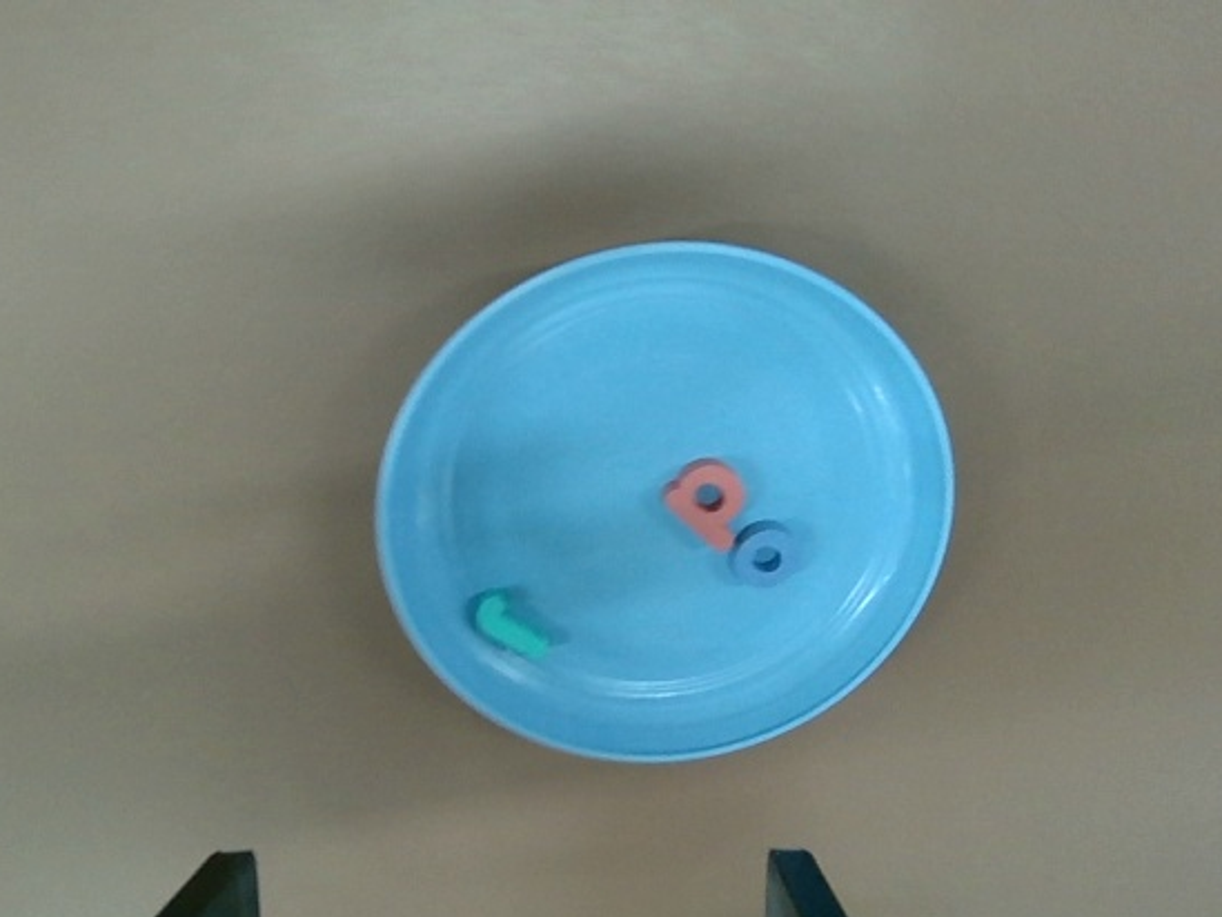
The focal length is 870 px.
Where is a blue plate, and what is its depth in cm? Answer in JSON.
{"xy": [570, 599], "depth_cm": 33.3}
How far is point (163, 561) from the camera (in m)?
0.333
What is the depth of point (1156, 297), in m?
0.294
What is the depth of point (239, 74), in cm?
25.8
